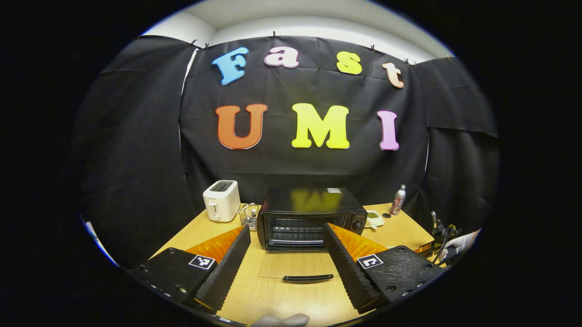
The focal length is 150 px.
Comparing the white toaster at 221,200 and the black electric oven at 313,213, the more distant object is the white toaster.
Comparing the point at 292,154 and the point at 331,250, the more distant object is the point at 292,154.
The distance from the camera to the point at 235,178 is 76.5 centimetres.
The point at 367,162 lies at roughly 76.7 centimetres from the camera.
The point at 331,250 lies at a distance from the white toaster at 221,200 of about 50.9 centimetres.
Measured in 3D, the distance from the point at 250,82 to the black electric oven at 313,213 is 83.0 centimetres.
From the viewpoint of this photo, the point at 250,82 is 69.7 centimetres away.
